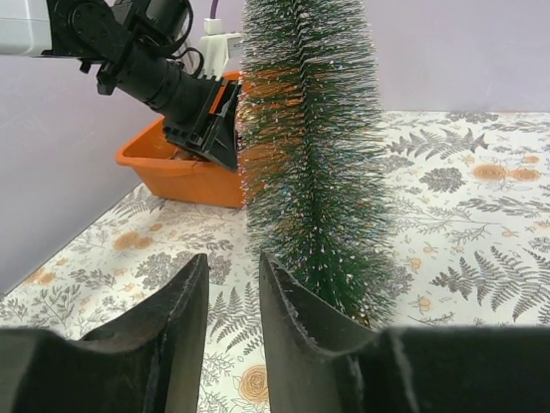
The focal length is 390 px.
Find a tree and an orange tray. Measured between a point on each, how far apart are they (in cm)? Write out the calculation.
Tree: at (309, 108), depth ≈ 28.2 cm
Orange tray: at (187, 181), depth ≈ 63.5 cm
Gap in the image plane ≈ 13.2 cm
Depth gap = 63.5 - 28.2 = 35.3 cm
Straight-line distance = √(gap in the image plane² + depth gap²) = √(13.2² + 35.3²) = 37.7 cm
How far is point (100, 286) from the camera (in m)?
0.585
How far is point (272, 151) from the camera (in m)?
0.301
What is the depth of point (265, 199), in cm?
31.7
